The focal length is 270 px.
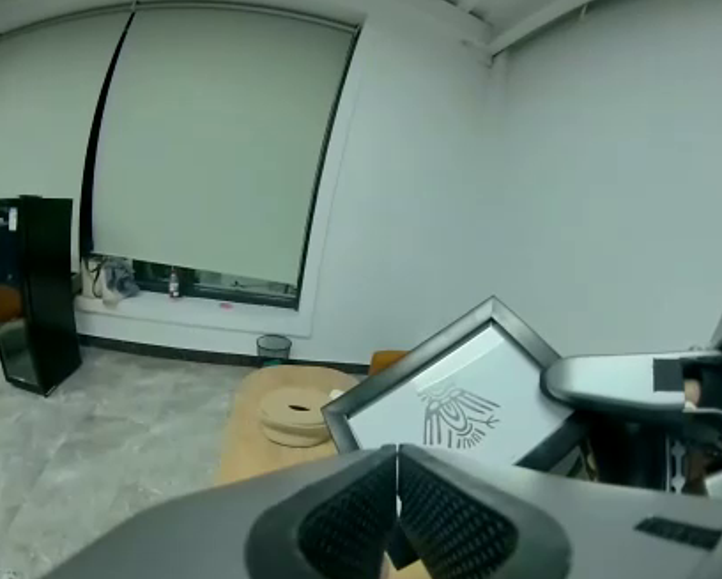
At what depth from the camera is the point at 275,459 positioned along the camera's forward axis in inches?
24.77

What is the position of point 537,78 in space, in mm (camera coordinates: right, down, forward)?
(1046, -1352, 1237)

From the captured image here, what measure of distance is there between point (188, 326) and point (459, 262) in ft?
6.256

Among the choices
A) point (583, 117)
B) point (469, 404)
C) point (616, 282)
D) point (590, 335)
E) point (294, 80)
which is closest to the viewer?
point (469, 404)

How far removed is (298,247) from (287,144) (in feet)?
2.267

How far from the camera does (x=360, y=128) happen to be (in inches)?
63.78

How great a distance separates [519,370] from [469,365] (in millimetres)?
33

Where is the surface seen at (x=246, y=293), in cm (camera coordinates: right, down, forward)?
(-88.0, 1.9, 201.2)

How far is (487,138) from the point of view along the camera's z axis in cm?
163.9

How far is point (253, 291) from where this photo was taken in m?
2.012

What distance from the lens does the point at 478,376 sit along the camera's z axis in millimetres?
157

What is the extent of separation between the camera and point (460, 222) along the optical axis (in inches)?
71.76

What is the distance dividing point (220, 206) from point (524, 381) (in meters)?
1.966

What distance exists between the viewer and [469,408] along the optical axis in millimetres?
148

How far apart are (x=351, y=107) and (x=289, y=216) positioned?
0.824m

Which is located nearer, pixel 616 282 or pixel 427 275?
pixel 616 282

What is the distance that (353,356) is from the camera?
6.311 ft

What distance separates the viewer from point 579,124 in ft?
3.232

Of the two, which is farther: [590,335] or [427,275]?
[427,275]

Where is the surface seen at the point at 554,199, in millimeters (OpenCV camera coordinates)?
(960, -478, 1123)

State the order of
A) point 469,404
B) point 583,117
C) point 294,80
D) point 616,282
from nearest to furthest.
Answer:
point 469,404 < point 616,282 < point 583,117 < point 294,80

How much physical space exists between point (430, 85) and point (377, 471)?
2181mm
